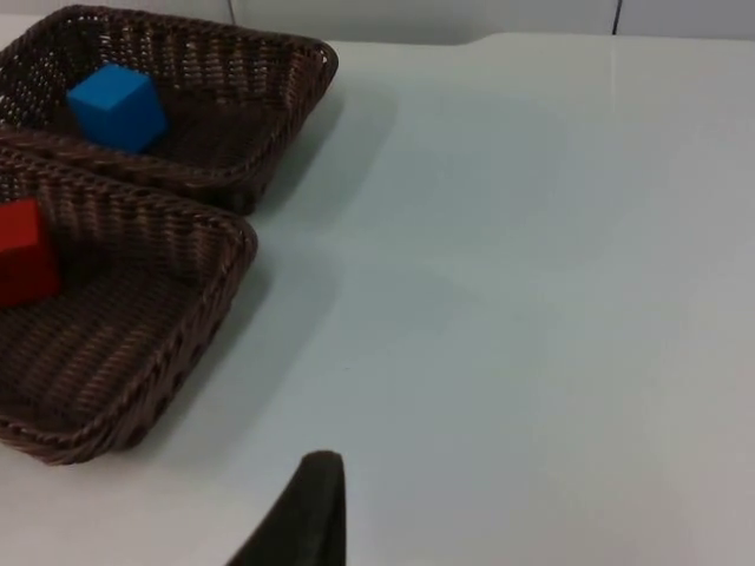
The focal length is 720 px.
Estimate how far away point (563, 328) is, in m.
0.486
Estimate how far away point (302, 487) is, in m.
0.098
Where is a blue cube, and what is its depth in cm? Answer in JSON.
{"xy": [116, 106], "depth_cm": 57.1}
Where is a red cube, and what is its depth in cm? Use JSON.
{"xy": [24, 254], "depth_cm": 48.4}
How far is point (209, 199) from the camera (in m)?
0.524
